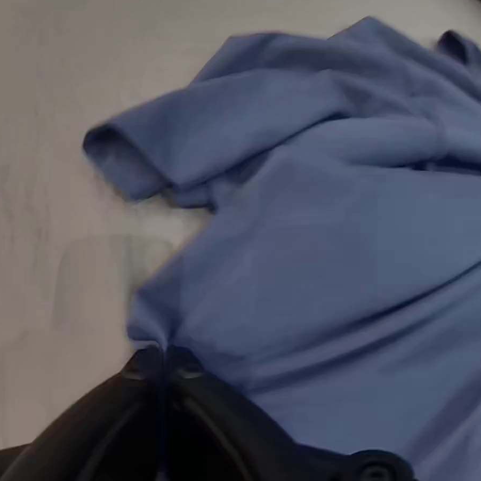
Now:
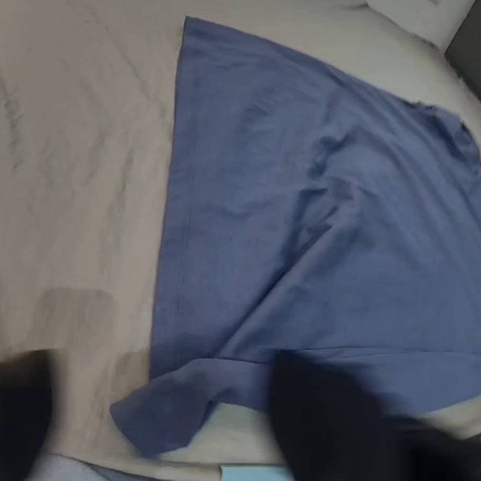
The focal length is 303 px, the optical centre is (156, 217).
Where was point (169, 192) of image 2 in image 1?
hidden
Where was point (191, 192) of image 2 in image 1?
hidden
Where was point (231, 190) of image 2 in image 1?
hidden
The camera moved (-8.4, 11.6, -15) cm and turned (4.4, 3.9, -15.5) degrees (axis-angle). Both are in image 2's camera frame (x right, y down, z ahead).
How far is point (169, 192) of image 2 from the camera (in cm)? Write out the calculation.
Same point in image 1: hidden, so can't triangulate
Estimated depth ≈ 25.1 cm
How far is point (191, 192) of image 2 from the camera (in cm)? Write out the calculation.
Same point in image 1: hidden, so can't triangulate
Estimated depth ≈ 25.5 cm
